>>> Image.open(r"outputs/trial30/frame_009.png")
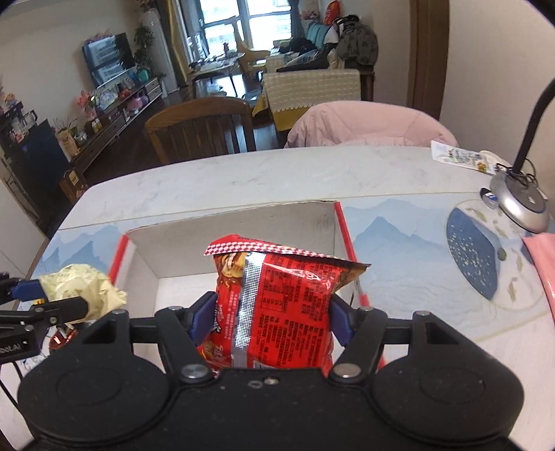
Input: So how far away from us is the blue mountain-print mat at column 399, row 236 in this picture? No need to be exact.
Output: I'd estimate 374 millimeters.
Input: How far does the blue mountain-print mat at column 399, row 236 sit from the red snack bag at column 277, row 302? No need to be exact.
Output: 321 millimeters or so.
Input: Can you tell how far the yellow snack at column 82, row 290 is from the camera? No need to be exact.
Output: 172 millimeters from the camera.
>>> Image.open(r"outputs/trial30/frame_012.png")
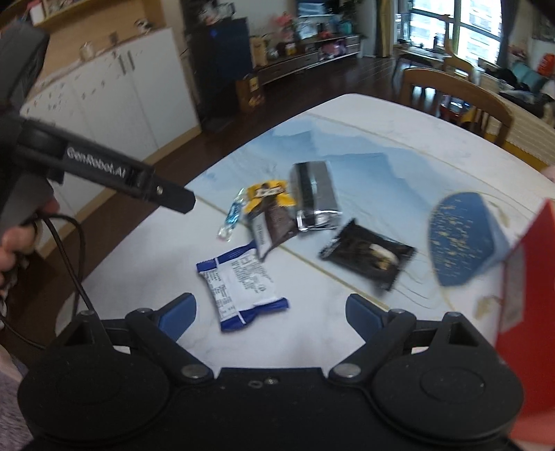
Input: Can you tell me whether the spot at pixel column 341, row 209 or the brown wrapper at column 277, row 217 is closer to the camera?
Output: The brown wrapper at column 277, row 217 is closest.
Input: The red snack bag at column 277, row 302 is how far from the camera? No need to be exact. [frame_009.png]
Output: It's roughly 123 millimeters from the lens.
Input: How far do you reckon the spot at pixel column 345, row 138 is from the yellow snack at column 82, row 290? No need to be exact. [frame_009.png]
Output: Just about 707 millimeters.
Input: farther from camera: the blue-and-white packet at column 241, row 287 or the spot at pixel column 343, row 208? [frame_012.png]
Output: Farther: the spot at pixel column 343, row 208
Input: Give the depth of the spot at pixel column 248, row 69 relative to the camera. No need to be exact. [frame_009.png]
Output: The camera is 3605 millimeters from the spot at pixel column 248, row 69.
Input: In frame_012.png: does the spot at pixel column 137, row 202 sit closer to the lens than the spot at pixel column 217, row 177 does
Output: no
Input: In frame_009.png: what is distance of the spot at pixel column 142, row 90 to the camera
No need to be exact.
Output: I'd estimate 3133 millimeters.
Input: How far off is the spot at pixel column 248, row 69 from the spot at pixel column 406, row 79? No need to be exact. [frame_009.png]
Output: Looks like 2935 millimeters.
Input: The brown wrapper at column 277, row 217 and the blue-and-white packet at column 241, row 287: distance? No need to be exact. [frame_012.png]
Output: 76 millimeters
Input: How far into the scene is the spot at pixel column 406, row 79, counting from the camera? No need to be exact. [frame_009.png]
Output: The camera is 1563 millimeters from the spot at pixel column 406, row 79.
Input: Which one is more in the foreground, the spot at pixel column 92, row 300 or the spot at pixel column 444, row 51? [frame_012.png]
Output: That's the spot at pixel column 92, row 300.
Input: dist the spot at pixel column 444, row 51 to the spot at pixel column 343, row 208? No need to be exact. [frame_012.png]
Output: They're about 4214 millimeters apart.
